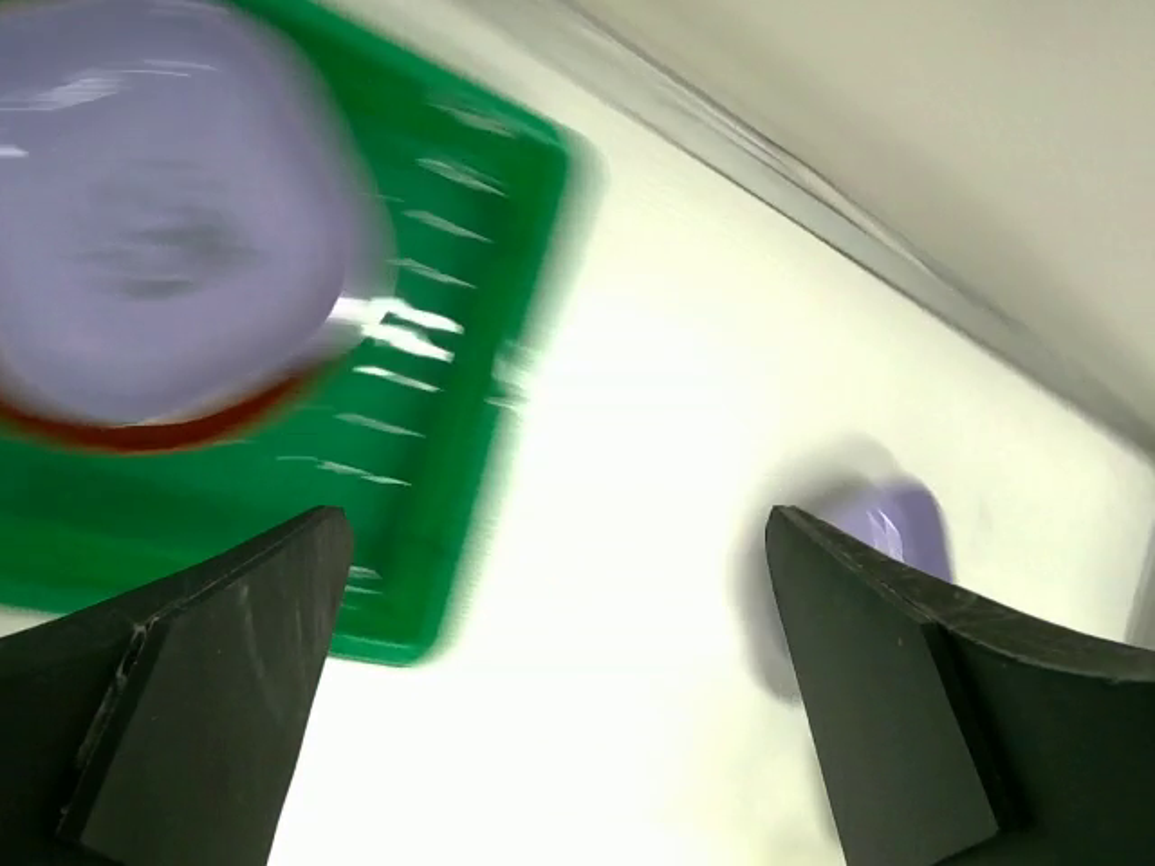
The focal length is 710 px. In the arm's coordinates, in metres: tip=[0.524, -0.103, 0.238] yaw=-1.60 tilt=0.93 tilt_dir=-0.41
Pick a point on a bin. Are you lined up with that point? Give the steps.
Bin: at (453, 453)
Where the gripper would land if lowered straight down: (370, 457)
Gap right in the image ≈ 0.032 m
Gap up in the image ≈ 0.002 m
Image right, in the arm's axes = (cos(yaw), sin(yaw)) = (cos(-1.60), sin(-1.60)) = (-0.029, -1.000)
Image up, in the arm's axes = (-sin(yaw), cos(yaw)) = (1.000, -0.029)
Move = gap right · image right + gap up · image up = 0.032 · (-0.029, -1.000) + 0.002 · (1.000, -0.029) = (0.001, -0.032) m
Goal = tip + move = (0.524, -0.103) + (0.001, -0.032) = (0.525, -0.135) m
Length of the move = √(0.001² + (-0.032)²) = 0.032 m
Lined up (within 0.02 m)? 0.032 ≥ 0.02, so no
